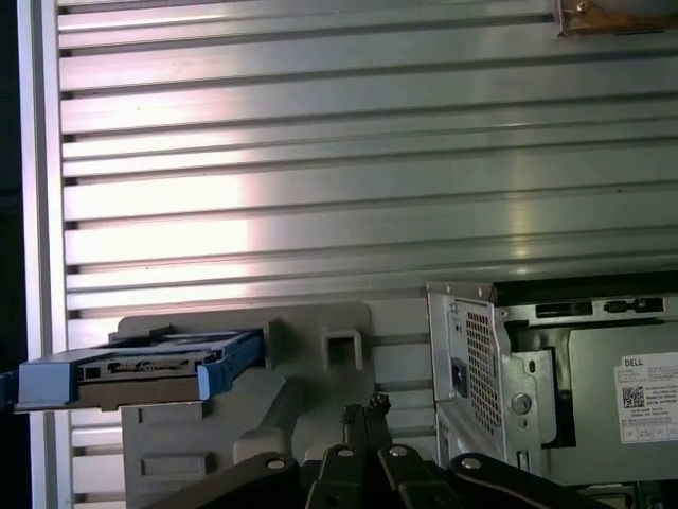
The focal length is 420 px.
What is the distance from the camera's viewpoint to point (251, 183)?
0.370 metres

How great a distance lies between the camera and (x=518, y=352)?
192 mm

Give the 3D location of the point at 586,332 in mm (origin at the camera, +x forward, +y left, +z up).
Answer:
(202, -120, -35)

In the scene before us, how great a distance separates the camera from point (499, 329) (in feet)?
0.641

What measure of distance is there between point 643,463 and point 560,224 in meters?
0.213

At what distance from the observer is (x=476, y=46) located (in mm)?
370

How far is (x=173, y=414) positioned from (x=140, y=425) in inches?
1.32

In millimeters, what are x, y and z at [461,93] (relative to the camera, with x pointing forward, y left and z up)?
(369, -109, 147)

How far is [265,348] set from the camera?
320mm

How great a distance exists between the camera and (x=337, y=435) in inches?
13.83

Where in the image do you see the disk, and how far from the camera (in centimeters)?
(138, 366), 21.2 centimeters

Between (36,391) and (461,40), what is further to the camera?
(461,40)

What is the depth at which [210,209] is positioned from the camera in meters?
0.370

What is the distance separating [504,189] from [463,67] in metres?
0.114

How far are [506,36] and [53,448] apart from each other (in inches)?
21.28

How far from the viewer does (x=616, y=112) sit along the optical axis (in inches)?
14.44

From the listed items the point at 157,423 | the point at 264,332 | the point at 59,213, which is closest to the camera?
the point at 264,332

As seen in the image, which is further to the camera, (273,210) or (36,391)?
(273,210)

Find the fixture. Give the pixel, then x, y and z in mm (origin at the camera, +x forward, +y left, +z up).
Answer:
[307,339], at (358, 25, -68)
